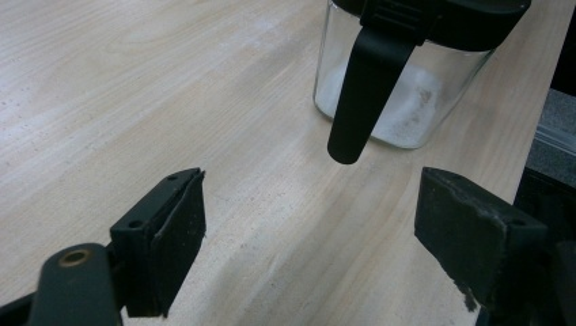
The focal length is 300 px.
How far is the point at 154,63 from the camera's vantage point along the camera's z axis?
0.20 metres

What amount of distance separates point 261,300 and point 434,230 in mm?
73

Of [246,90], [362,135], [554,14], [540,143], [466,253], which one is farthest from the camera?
[540,143]

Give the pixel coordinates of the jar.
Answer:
(400, 87)

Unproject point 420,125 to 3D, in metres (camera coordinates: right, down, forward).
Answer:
(0.067, -0.019, 0.148)

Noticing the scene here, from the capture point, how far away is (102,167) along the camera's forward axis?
149 millimetres

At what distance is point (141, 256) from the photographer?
6.2 cm

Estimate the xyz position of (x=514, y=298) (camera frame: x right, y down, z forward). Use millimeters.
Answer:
(52, 31, 67)

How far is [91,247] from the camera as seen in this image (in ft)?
0.21

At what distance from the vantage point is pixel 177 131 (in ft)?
0.54

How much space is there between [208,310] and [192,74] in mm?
142

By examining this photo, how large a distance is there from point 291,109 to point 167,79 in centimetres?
8.2

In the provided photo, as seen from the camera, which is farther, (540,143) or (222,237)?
(540,143)

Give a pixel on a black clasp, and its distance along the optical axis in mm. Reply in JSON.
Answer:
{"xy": [367, 87], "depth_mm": 107}

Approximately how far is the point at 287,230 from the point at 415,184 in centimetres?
7.2

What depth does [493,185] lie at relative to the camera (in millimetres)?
158

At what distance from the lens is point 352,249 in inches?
5.27

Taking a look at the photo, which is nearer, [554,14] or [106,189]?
[106,189]

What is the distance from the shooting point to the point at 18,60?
0.19 m
